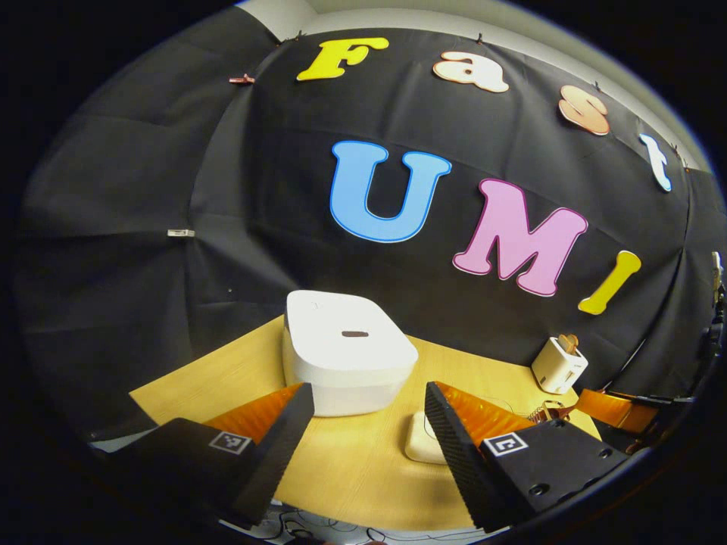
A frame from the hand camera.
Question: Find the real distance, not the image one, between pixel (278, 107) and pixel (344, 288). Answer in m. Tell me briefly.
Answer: My estimate is 0.78 m.

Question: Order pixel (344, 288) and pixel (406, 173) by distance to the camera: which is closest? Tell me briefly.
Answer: Pixel (406, 173).

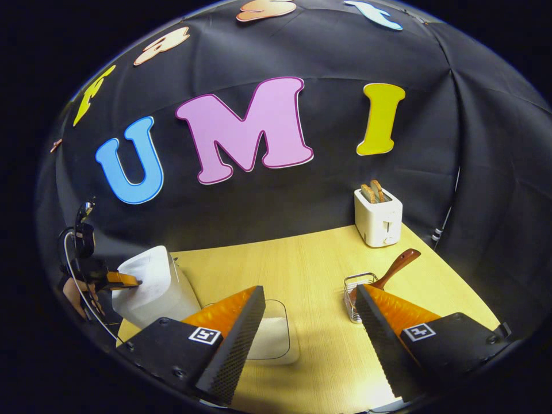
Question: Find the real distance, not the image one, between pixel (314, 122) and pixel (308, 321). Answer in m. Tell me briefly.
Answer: My estimate is 0.59 m.

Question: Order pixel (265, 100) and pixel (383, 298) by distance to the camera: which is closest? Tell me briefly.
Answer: Pixel (383, 298).

